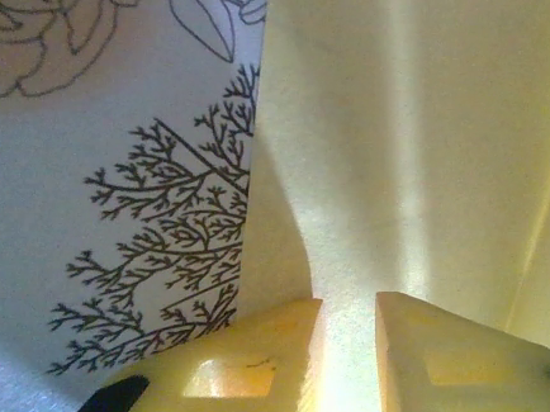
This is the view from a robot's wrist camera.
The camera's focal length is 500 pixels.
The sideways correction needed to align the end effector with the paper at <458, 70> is two centimetres right.
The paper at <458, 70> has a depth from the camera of ten centimetres.
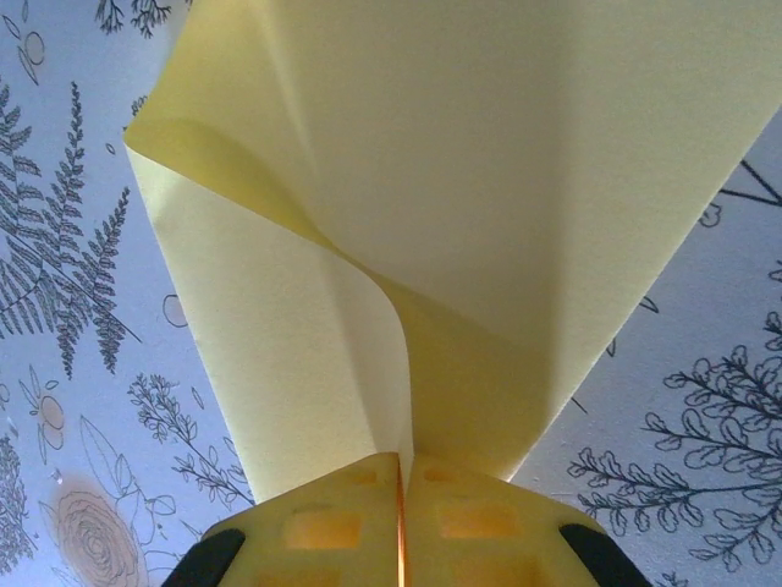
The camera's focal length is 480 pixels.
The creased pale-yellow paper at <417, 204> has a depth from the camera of eight centimetres.
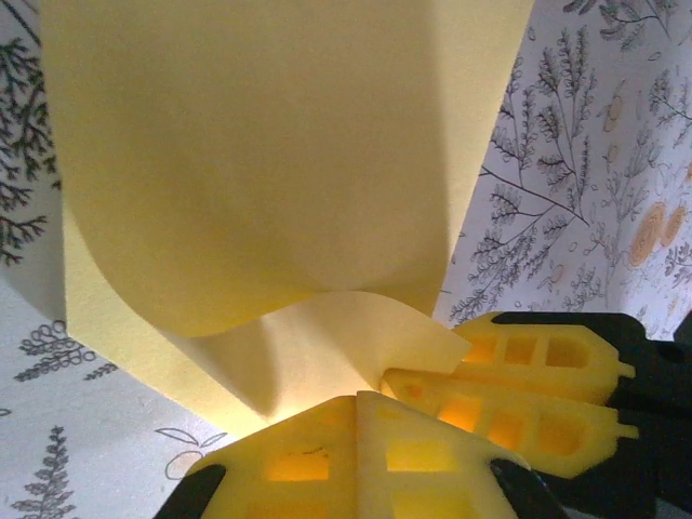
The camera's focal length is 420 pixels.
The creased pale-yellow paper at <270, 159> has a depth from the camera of eight centimetres.
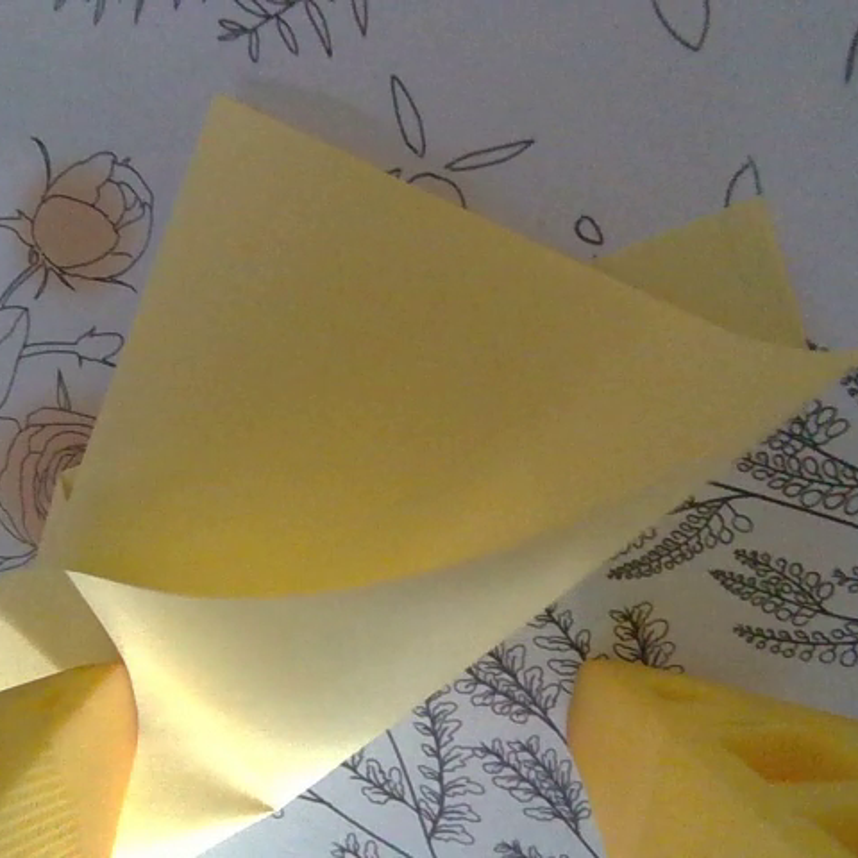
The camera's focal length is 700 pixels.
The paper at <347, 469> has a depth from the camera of nine centimetres.
